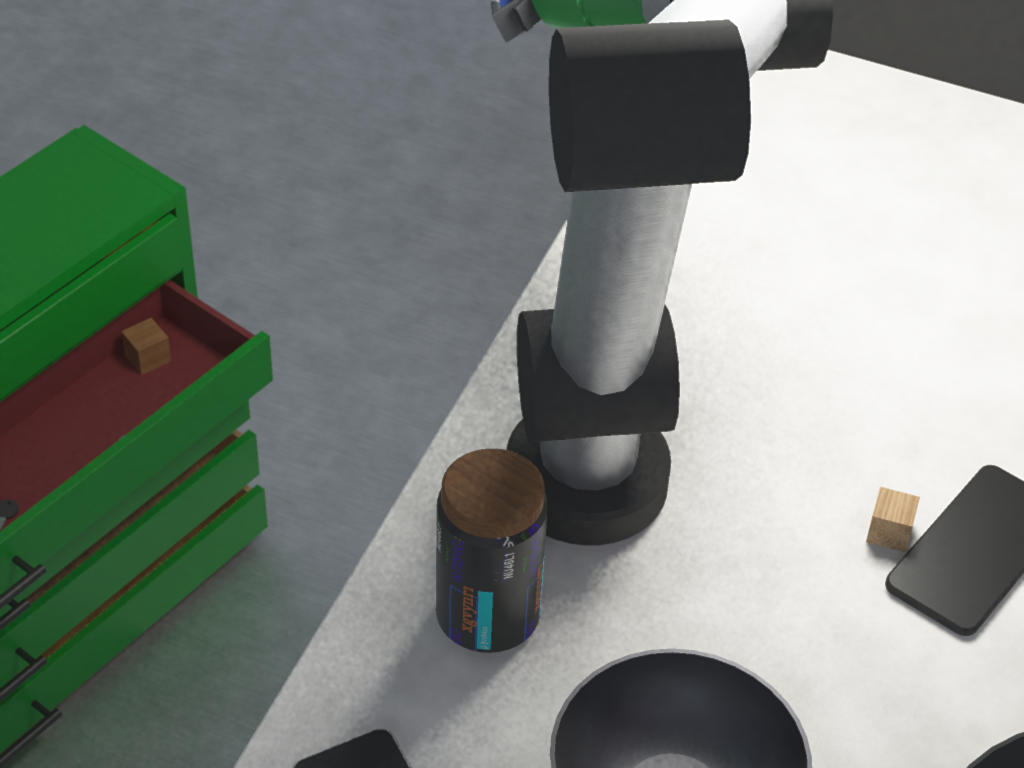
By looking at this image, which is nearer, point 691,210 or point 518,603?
point 518,603

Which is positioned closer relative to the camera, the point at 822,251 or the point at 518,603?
the point at 518,603

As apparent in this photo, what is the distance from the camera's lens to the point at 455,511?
1297mm

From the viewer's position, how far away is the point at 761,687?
1.320 metres

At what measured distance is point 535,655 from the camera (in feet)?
4.561

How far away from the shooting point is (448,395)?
268.0cm

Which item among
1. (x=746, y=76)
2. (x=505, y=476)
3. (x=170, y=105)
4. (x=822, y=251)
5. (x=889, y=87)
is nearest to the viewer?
(x=746, y=76)

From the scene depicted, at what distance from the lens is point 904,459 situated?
1522 mm

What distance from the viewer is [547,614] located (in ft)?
4.639

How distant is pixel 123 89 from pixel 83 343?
938 millimetres

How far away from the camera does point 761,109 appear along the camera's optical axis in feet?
5.892

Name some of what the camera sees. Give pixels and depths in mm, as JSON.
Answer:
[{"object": "block", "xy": [892, 519], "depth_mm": 1444}]

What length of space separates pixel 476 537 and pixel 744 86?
1.156 feet

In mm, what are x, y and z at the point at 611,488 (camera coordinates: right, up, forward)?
(70, -74, 1448)

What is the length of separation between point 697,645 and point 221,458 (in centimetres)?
105.9

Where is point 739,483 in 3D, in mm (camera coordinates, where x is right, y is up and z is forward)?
(166, -73, 1501)

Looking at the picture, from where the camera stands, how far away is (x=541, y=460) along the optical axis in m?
1.463

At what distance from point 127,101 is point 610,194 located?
201.9 cm
